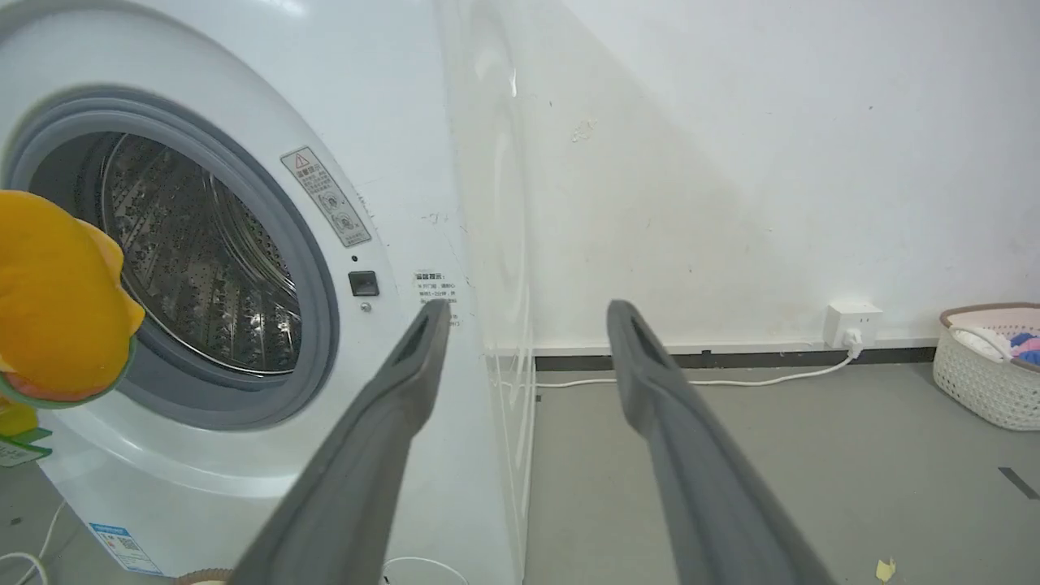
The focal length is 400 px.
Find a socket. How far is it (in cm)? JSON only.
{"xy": [850, 315], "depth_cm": 82.0}
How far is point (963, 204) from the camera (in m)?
0.734
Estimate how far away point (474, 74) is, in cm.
31.9
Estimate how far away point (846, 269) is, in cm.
80.8
